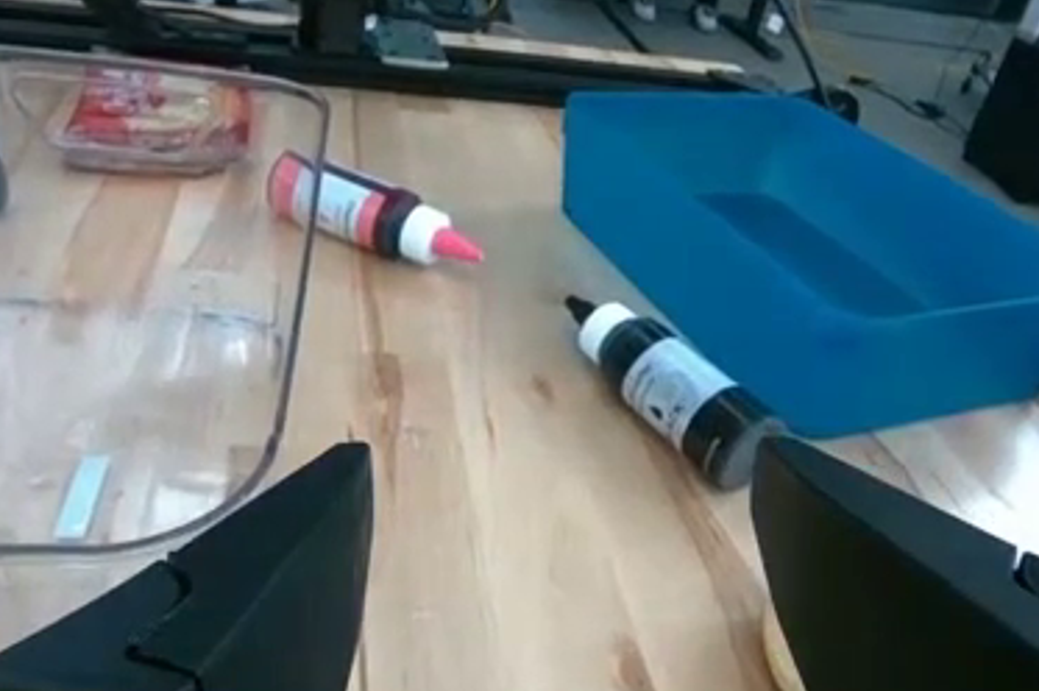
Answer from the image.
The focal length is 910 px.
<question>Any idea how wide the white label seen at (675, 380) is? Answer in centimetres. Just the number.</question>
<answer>3.3</answer>
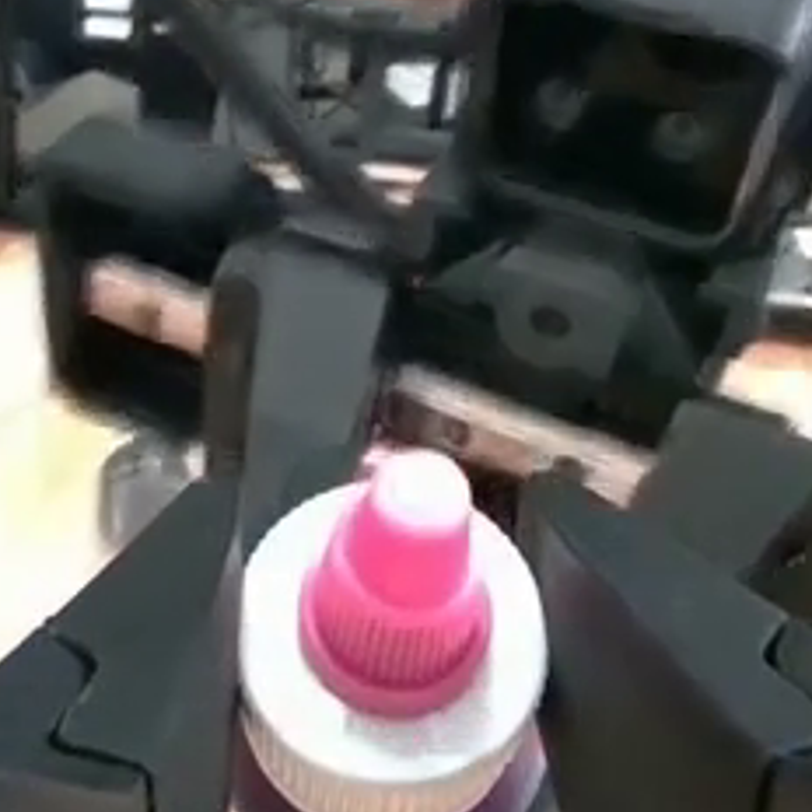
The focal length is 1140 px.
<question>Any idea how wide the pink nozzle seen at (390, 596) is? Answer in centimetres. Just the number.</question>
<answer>1.2</answer>
